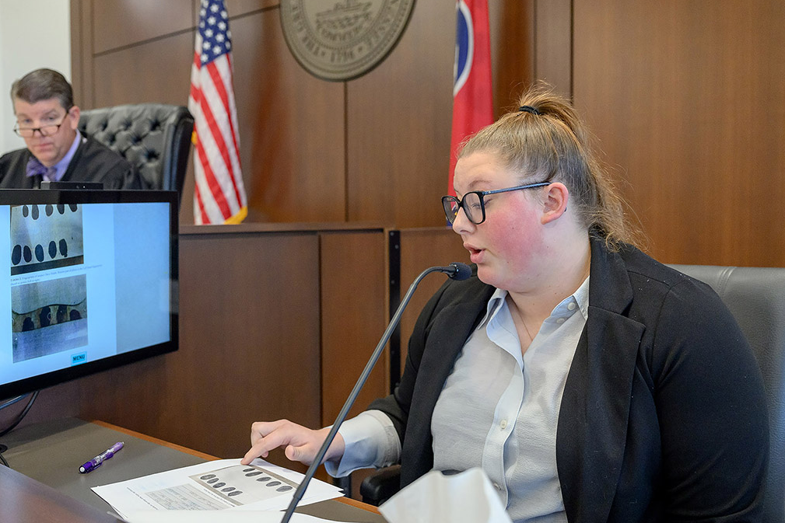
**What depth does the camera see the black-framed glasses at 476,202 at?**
1.46 m

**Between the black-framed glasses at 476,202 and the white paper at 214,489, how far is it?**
0.52 m

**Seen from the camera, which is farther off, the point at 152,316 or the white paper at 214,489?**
The point at 152,316

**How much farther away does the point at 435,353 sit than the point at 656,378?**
0.20 m

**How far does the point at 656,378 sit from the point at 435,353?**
0.33 m

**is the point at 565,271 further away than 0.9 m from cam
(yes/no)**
Yes

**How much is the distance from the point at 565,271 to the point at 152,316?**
0.63 m

